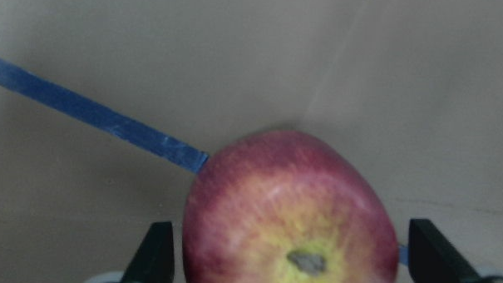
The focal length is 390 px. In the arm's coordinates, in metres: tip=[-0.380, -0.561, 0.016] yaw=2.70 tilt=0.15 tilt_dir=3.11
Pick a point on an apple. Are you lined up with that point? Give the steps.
Apple: at (281, 213)
Where the gripper would land: (288, 228)
Offset right in the image ≈ -0.010 m
Offset up in the image ≈ 0.022 m
Image right, in the arm's axes = (cos(yaw), sin(yaw)) = (cos(2.70), sin(2.70)) = (-0.904, 0.427)
Image up, in the arm's axes = (-sin(yaw), cos(yaw)) = (-0.427, -0.904)
Move = offset right · image right + offset up · image up = -0.010 · (-0.904, 0.427) + 0.022 · (-0.427, -0.904) = (0.000, -0.024) m
New position = tip + move = (-0.380, -0.561) + (0.000, -0.024) = (-0.380, -0.585) m
Distance to move = √(0.000² + (-0.024)²) = 0.024 m
Lined up (within 0.02 m)? 0.024 ≥ 0.02, so no
